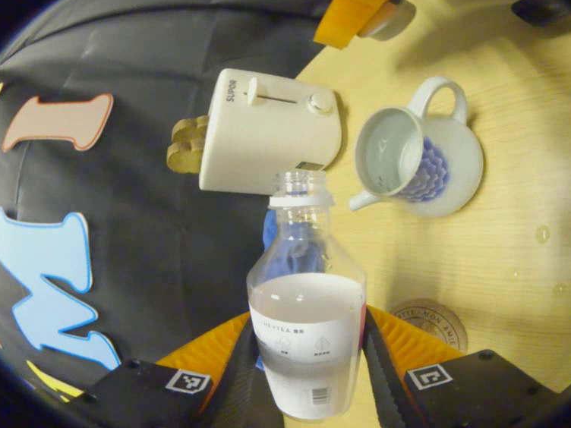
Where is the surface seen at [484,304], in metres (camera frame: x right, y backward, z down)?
(0.158, -0.133, 0.085)

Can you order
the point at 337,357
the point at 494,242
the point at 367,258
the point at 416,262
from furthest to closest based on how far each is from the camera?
the point at 367,258 → the point at 416,262 → the point at 494,242 → the point at 337,357

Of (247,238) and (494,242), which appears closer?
(494,242)

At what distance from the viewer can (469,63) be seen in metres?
0.131

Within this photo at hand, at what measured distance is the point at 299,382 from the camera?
0.314 feet

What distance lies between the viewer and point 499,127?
12.3 centimetres

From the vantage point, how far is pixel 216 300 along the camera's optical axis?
16.42 inches

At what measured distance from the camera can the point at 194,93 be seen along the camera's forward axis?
386mm

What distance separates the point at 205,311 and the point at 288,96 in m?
0.430

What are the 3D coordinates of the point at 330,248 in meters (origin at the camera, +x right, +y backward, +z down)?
(0.020, -0.108, 0.018)

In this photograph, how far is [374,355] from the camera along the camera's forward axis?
0.083 m

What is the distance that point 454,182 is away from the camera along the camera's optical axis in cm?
13.3

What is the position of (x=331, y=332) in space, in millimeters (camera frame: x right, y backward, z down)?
(19, -91, 58)

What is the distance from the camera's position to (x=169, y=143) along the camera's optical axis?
0.372m

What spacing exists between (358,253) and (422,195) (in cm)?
16.1

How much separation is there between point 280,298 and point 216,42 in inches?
22.68

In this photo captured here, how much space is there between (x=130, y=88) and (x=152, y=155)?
17.3 centimetres

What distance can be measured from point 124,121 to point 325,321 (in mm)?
461

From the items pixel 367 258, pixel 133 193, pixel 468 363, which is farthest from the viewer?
pixel 133 193

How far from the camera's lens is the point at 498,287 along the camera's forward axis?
4.89 inches

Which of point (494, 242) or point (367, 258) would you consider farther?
point (367, 258)

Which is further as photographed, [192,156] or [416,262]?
[192,156]

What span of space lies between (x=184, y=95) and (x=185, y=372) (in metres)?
0.472
